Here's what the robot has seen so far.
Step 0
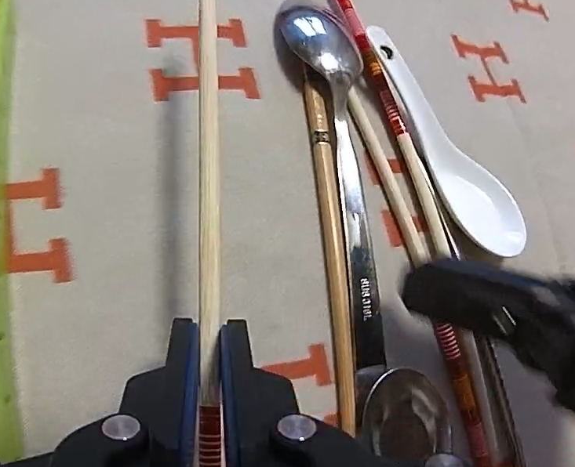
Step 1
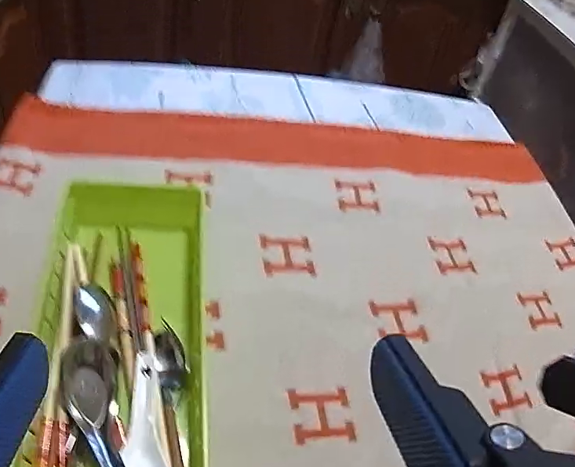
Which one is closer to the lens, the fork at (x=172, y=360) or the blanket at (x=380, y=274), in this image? The fork is closer to the camera.
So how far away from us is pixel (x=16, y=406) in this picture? I'd say 9 centimetres.
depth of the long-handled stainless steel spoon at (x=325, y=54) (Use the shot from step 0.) It's 21 centimetres away.
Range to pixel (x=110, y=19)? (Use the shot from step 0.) I'd estimate 19 centimetres.
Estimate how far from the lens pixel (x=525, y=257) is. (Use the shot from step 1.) It's roughly 50 centimetres from the lens.
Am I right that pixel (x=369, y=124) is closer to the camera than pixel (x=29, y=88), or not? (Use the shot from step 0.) No
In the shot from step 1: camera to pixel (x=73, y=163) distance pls The depth is 45 centimetres.
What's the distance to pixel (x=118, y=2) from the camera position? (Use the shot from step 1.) Estimated at 90 centimetres.
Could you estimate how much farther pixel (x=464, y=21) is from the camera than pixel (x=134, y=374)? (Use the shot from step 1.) Roughly 77 centimetres farther from the camera.
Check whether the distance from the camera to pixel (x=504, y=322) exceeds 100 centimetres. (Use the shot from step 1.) No
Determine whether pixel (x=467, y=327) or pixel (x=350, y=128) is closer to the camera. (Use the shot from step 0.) I'd say pixel (x=467, y=327).
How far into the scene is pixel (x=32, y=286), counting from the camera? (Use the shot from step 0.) Approximately 15 centimetres.
